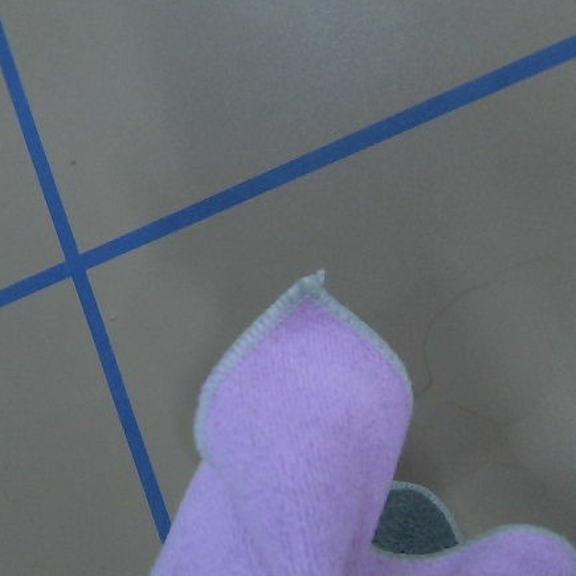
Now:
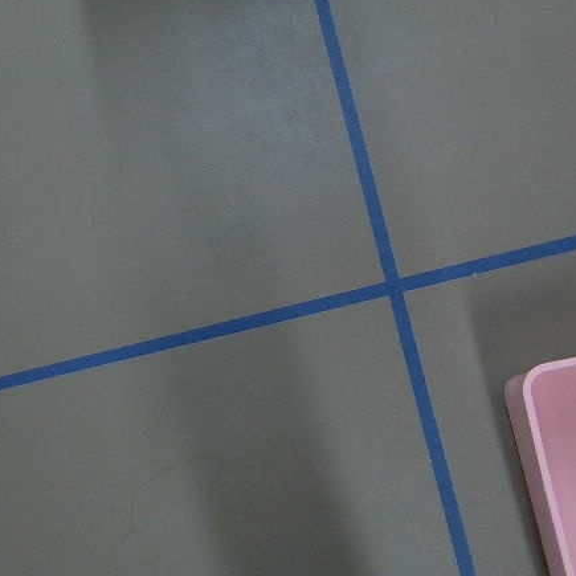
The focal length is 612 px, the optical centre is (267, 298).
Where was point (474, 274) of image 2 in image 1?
out of view
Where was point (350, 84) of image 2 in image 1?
out of view
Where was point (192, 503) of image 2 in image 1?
[518, 332]
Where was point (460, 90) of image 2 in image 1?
out of view
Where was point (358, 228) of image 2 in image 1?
out of view
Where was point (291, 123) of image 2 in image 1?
out of view
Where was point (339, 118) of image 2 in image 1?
out of view
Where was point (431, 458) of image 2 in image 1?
out of view
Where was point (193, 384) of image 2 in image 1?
[494, 159]
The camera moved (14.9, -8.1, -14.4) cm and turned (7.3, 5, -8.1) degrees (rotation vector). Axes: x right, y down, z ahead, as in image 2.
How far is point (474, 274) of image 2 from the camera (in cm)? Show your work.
Match in image 1: out of view, so can't triangulate
Depth ≈ 44.0 cm
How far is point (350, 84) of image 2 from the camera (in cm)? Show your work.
Match in image 1: out of view, so can't triangulate
Depth ≈ 47.2 cm
